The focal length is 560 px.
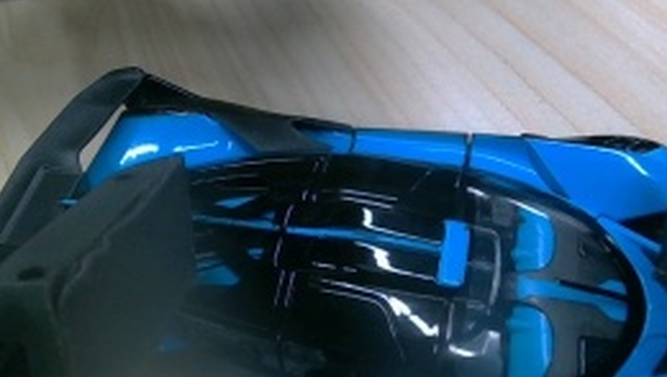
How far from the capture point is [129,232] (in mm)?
70

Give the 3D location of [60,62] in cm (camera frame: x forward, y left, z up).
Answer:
(18.3, 8.7, 4.0)

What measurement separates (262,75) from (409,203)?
0.268ft

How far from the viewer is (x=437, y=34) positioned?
0.521 ft

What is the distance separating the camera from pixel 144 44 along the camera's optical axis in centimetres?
18.0

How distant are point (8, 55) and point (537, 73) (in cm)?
16.8

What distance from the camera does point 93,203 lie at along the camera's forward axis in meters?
0.073

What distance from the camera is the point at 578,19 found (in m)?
0.152

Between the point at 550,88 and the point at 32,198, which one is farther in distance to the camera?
the point at 550,88

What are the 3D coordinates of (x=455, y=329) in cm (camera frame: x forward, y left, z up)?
(8.8, -1.9, -2.2)

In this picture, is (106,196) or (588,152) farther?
(588,152)

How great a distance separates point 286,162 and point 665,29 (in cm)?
11.4

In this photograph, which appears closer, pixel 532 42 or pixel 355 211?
pixel 355 211

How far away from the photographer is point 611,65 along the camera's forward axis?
0.142 metres

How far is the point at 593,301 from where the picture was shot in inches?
3.58

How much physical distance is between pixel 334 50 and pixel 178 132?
0.066 meters

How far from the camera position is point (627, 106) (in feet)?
0.442
